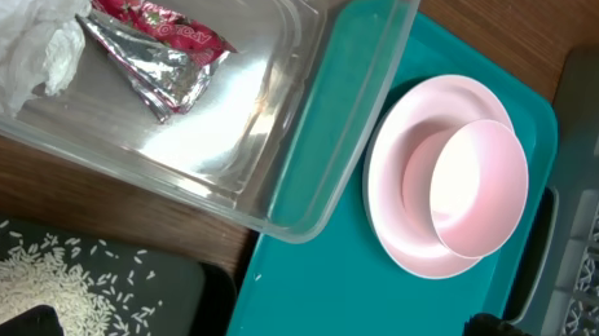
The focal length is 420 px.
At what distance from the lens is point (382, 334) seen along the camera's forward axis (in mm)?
400

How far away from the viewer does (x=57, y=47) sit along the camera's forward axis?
0.725 ft

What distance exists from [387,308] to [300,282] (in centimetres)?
10.1

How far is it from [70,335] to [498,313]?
1.359 feet

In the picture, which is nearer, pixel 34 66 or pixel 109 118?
pixel 34 66

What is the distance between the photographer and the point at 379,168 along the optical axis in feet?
1.21

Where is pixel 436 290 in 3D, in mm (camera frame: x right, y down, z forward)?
(136, 123, 429)

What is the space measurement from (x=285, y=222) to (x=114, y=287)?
12.8 centimetres

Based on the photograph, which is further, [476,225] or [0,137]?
[476,225]

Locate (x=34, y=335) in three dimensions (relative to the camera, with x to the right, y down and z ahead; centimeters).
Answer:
(-5.3, 3.4, 7.9)

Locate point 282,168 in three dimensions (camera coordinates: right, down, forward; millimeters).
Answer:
(-14, 1, 331)

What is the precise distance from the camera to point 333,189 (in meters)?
0.24

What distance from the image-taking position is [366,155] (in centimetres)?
36.3

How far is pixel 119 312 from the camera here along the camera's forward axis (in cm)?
28.5

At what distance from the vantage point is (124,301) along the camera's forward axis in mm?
286

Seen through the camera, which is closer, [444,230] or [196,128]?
[196,128]

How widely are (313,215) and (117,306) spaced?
0.16 meters

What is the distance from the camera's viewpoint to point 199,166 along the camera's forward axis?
0.30m

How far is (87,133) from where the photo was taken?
26.7cm

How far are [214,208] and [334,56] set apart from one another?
0.575ft

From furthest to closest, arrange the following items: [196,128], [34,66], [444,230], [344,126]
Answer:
[444,230], [196,128], [344,126], [34,66]

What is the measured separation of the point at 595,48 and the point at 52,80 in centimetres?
53.4

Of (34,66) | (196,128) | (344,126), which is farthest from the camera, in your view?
(196,128)
